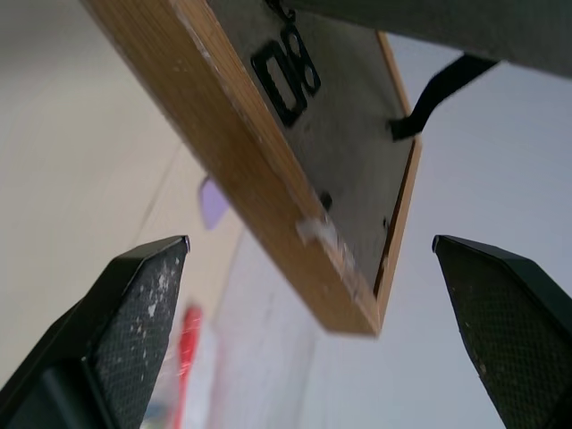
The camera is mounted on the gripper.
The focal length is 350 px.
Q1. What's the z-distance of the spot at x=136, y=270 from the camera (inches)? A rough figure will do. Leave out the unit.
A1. 3

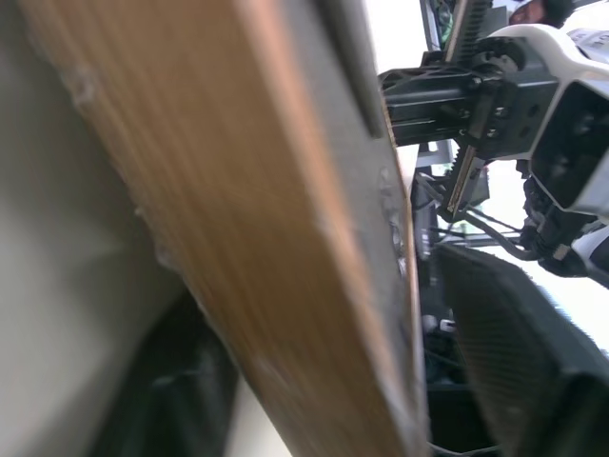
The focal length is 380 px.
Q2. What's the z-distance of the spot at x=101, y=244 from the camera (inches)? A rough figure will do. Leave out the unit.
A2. 3

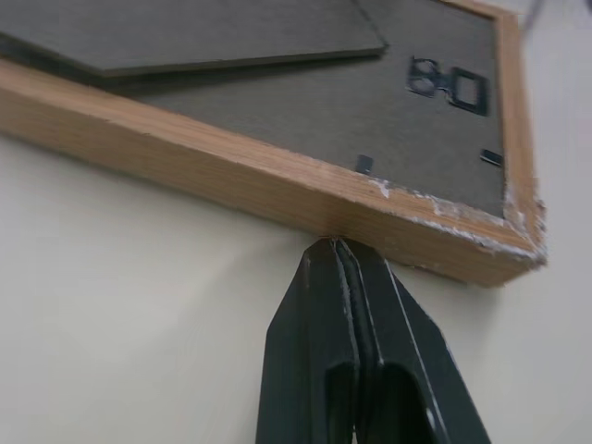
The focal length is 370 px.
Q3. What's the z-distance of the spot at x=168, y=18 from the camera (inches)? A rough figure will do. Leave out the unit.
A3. 4

